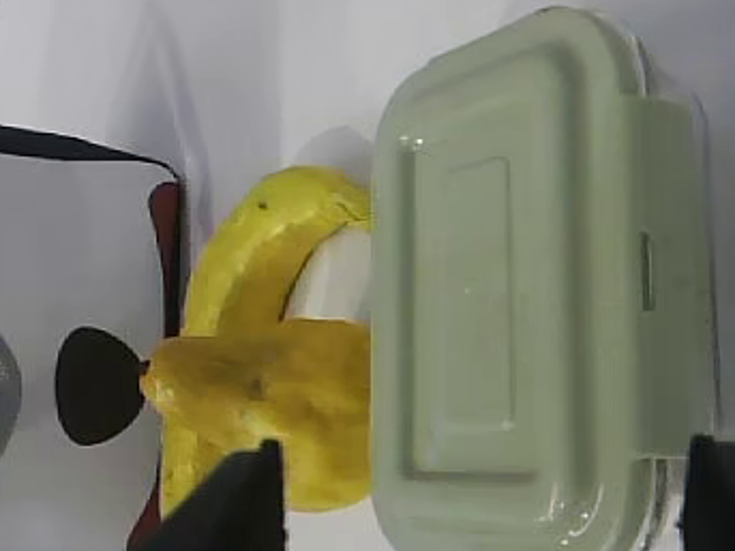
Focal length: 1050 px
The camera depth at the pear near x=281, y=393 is 34.3 centimeters.
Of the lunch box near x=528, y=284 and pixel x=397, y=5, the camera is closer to the lunch box near x=528, y=284.
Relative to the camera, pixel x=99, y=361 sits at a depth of 49.1 centimeters.
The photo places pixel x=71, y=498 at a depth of 47.7 centimeters.
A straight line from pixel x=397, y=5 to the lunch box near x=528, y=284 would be 19.4 centimeters long.
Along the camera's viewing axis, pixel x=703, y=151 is 28.0 centimeters out.
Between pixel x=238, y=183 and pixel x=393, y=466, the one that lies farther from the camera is pixel x=238, y=183.
